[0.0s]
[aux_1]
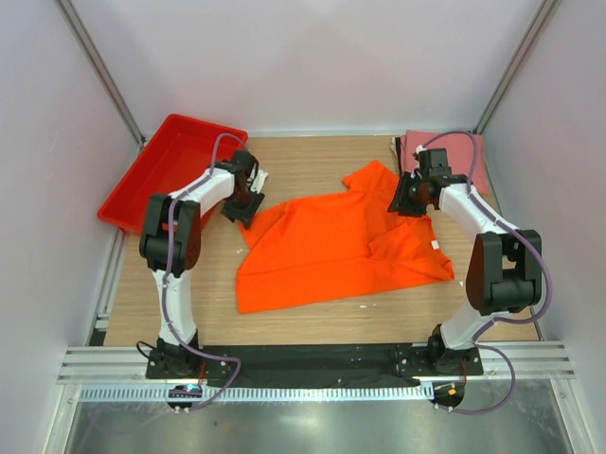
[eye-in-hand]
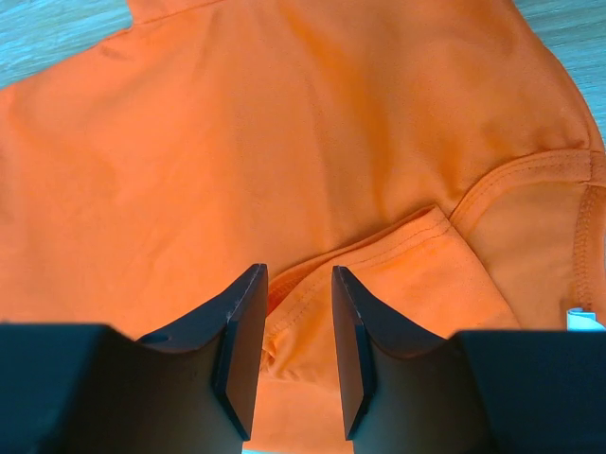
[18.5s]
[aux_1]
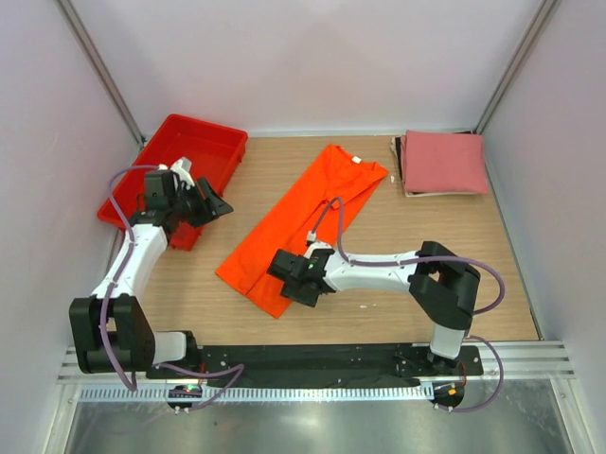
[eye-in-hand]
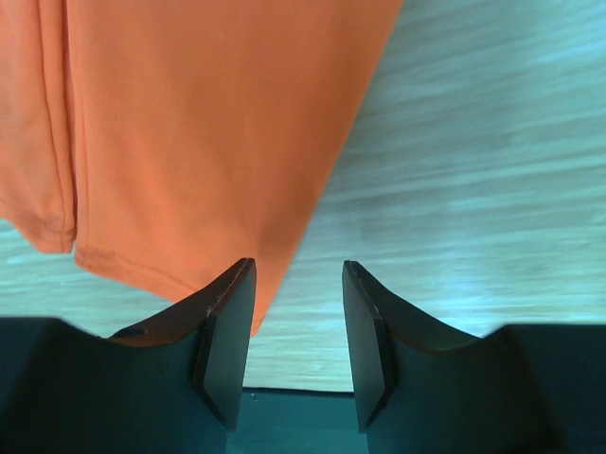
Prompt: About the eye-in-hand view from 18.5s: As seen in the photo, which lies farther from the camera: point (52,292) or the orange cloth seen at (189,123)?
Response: point (52,292)

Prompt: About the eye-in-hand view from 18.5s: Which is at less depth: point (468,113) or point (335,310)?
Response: point (468,113)

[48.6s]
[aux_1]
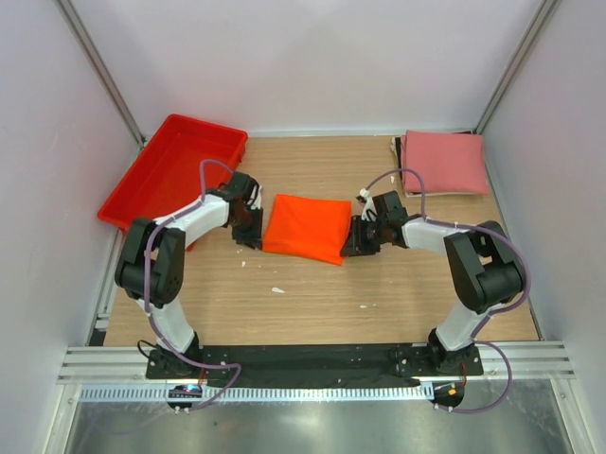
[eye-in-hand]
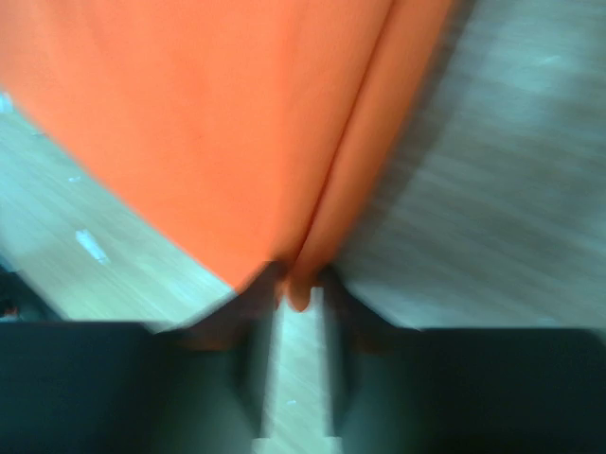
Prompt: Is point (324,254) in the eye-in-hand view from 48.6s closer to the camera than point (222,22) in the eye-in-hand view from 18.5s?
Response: Nope

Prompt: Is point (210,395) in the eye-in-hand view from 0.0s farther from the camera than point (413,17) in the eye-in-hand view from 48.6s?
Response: Nope

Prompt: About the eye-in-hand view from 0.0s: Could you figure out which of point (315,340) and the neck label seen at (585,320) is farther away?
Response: point (315,340)

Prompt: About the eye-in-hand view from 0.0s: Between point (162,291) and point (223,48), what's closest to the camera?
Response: point (223,48)

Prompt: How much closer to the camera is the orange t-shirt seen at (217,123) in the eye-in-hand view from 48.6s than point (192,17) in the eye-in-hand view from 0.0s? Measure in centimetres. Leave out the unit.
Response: 5.3

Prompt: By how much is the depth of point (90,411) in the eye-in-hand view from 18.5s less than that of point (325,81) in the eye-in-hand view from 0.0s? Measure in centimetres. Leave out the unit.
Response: 15.4

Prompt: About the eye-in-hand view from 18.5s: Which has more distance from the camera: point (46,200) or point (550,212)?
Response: point (46,200)

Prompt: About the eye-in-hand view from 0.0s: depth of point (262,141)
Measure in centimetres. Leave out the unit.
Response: 22.1

